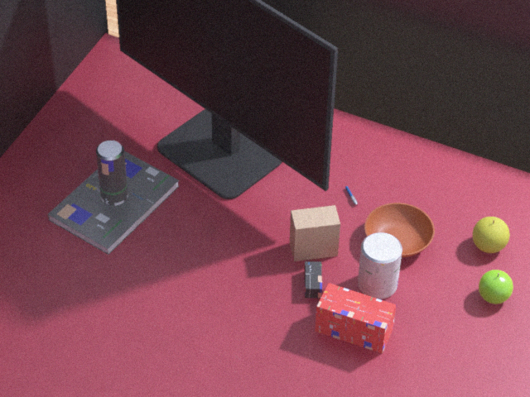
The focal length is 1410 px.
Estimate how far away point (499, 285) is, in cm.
255.5
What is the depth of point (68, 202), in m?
2.729
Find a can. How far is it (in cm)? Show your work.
Location: (112, 173)
Endpoints: (98, 174), (125, 172)
Size in the image = sqrt((125 - 98)^2 + (174 - 172)^2) = 27 px
Real size: about 5.0 cm
Depth = focal length * real size / size in the image = 1410 * 5.0 / 27 = 261.1 cm
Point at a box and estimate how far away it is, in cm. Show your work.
Location: (354, 318)
Endpoints: (317, 305), (391, 330)
Size in the image = sqrt((391 - 317)^2 + (330 - 305)^2) = 78 px
Real size: about 14.0 cm
Depth = focal length * real size / size in the image = 1410 * 14.0 / 78 = 253.1 cm
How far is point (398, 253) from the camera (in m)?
2.531
